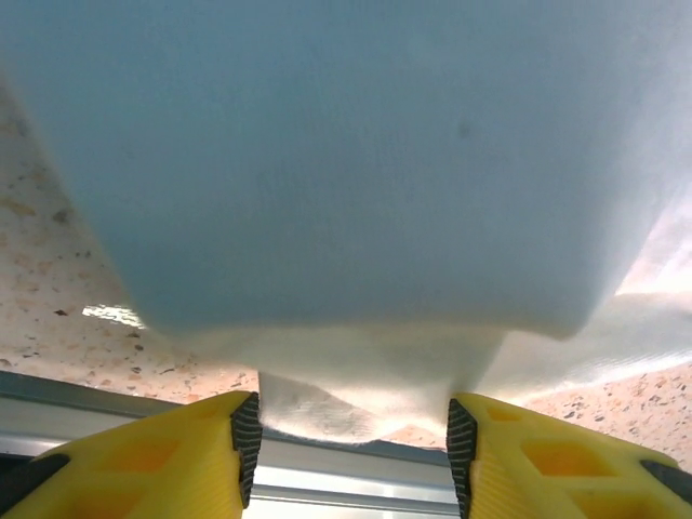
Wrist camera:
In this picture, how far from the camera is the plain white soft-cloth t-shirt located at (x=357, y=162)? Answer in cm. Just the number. 6.7
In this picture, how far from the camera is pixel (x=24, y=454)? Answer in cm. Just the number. 10.7
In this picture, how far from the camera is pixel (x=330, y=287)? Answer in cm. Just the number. 8.1
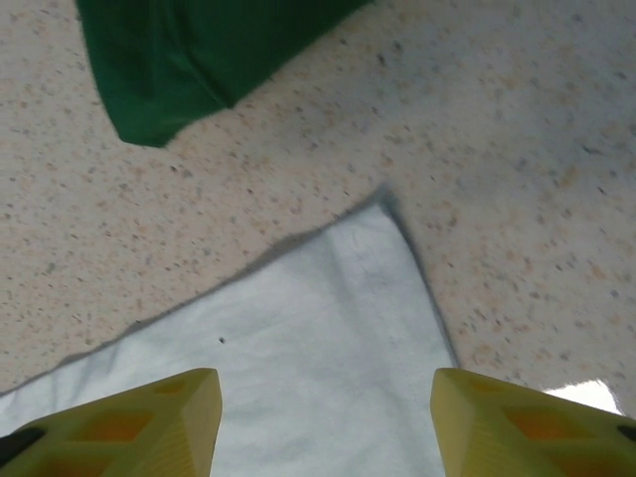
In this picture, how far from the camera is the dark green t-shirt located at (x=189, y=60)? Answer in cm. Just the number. 13.2
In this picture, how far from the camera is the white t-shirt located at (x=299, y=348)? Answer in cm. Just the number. 16.8
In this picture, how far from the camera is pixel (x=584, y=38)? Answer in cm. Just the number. 12.1
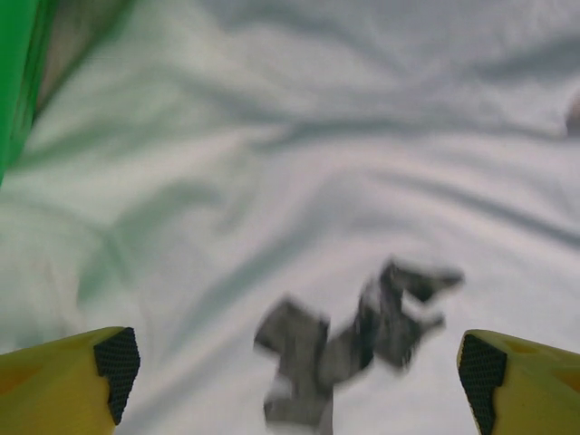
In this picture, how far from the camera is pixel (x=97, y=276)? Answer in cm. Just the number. 19.0
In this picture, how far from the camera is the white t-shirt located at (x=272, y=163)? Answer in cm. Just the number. 19.2
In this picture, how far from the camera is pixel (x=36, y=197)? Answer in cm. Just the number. 17.6
